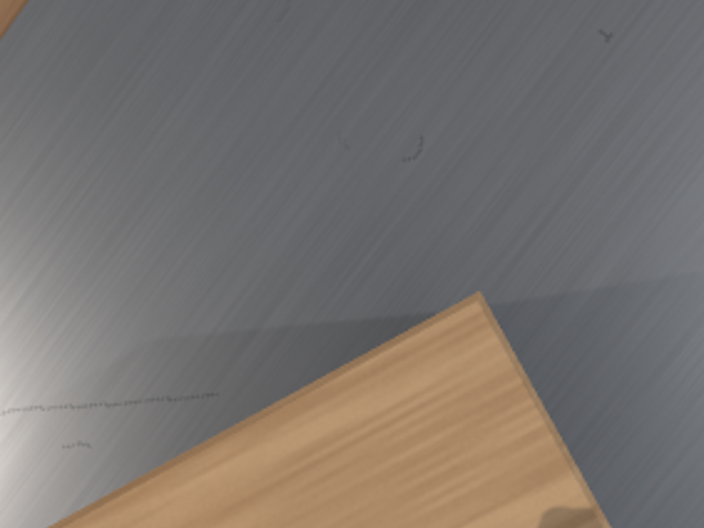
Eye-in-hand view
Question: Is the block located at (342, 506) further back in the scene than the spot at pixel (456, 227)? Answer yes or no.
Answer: no

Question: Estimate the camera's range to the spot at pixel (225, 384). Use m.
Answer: 0.212 m

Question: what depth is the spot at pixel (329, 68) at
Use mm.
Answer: 218 mm

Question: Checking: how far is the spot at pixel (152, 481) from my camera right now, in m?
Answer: 0.156 m

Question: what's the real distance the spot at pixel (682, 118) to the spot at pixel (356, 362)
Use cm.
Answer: 9.6 cm

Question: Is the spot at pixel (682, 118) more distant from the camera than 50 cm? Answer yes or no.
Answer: no

